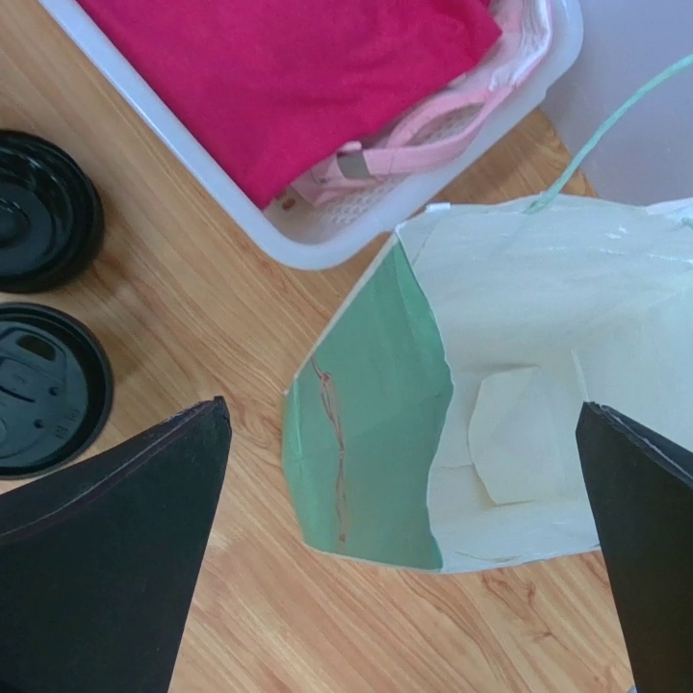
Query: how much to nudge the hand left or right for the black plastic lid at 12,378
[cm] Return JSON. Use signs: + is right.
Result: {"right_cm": -19.1}
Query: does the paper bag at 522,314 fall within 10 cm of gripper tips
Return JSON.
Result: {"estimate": false}
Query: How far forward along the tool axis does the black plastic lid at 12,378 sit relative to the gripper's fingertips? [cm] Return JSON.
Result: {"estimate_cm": 9.6}
